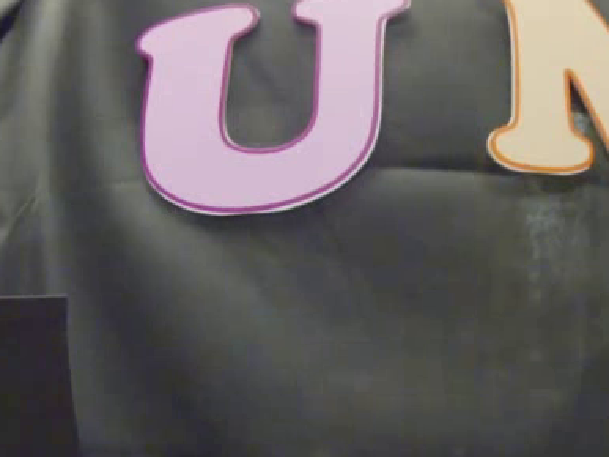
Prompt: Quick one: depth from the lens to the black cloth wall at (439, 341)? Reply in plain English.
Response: The depth is 46.8 centimetres.

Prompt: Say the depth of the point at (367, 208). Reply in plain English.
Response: Close to 49.7 centimetres.

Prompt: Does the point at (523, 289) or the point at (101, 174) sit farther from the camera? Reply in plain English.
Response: The point at (101, 174) is more distant.

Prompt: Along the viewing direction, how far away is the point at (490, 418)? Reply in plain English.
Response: Approximately 44.8 centimetres.

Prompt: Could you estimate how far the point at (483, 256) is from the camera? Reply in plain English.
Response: The camera is 47.4 centimetres from the point at (483, 256).

